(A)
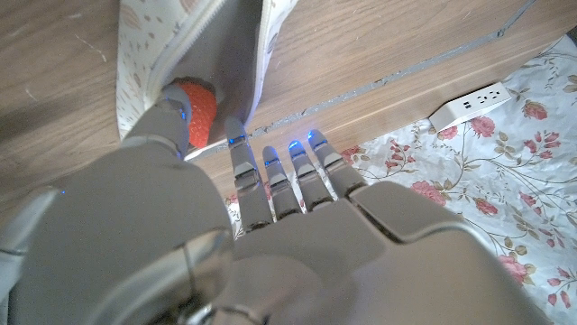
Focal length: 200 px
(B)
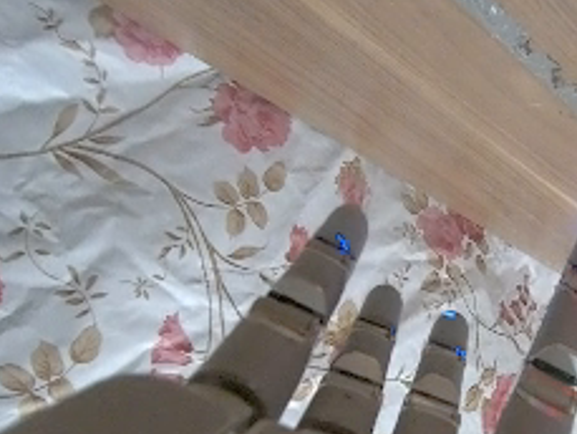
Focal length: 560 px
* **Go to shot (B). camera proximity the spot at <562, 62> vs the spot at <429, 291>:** The spot at <562, 62>
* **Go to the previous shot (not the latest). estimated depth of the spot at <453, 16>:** 21cm
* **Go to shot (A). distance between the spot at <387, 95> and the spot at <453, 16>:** 12cm
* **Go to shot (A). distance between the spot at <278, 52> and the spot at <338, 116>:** 19cm
